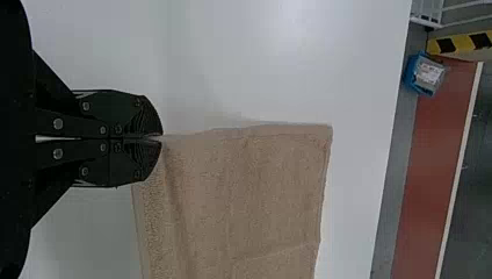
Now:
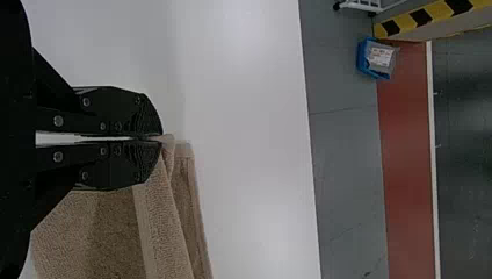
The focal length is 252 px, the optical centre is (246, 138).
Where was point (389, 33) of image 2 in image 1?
[443, 50]
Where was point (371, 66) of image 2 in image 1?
[417, 82]
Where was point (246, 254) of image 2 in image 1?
[330, 241]
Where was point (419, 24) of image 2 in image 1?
[477, 48]
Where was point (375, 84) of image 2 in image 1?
[416, 99]
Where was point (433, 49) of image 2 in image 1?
[483, 70]
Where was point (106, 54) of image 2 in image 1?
[284, 98]
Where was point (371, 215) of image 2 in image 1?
[386, 221]
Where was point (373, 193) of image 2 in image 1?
[391, 201]
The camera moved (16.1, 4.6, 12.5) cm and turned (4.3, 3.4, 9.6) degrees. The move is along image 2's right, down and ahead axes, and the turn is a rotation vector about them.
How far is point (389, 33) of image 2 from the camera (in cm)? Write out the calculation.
In image 1: (443, 50)
Lens distortion: small
With the camera's turn undone = (443, 50) rotated by (-4.3, -3.4, -9.6) degrees = (401, 46)
Disparity in y = 46 − 33 = 13 px
Pixels from centre = 46 − 138 = -92 px
Depth = (focal length × move down − pixels from centre × move ahead) / disparity = (252 × 4.6 − (-92) × 12.5) / 13 = (1159.2 − (-1150)) / 13 = 2309.2 / 13 = 177.6 cm
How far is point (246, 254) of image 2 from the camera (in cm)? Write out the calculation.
In image 1: (330, 241)
Lens distortion: small
With the camera's turn undone = (330, 241) rotated by (-4.3, -3.4, -9.6) degrees = (334, 247)
Disparity in x = 334 − 246 = 88 px
Pixels from centre = 334 − 246 = 88 px
Depth = (focal length × move right − pixels from centre × move ahead) / disparity = (252 × 16.1 − 88 × 12.5) / 88 = (4057.2 − 1100) / 88 = 2957.2 / 88 = 33.6 cm
